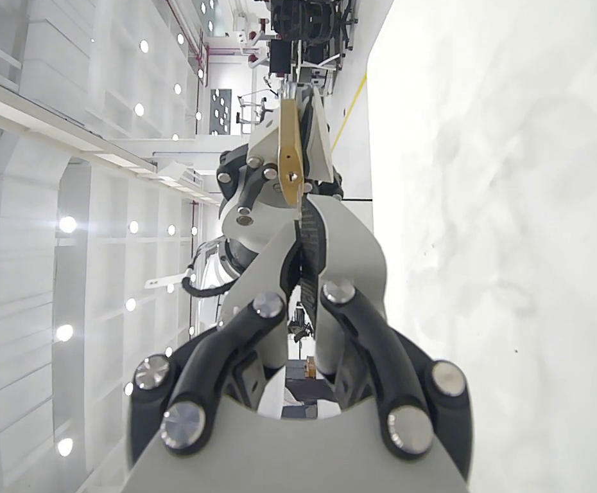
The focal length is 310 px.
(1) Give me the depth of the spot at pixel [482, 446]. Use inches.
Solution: The spot at pixel [482, 446] lies at roughly 10.5 in from the camera.
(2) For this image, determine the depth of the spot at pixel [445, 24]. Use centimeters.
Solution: The camera is separated from the spot at pixel [445, 24] by 28.1 cm.
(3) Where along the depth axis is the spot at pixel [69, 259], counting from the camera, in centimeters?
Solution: The estimated depth of the spot at pixel [69, 259] from the camera is 377.7 cm.
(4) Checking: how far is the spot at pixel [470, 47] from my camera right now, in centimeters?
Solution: Seen from the camera, the spot at pixel [470, 47] lies at a depth of 24.7 cm.
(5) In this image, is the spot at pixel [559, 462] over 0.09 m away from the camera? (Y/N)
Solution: Y
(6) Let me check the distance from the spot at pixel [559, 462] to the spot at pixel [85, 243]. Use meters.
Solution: The straight-line distance between the spot at pixel [559, 462] and the spot at pixel [85, 243] is 4.840 m.
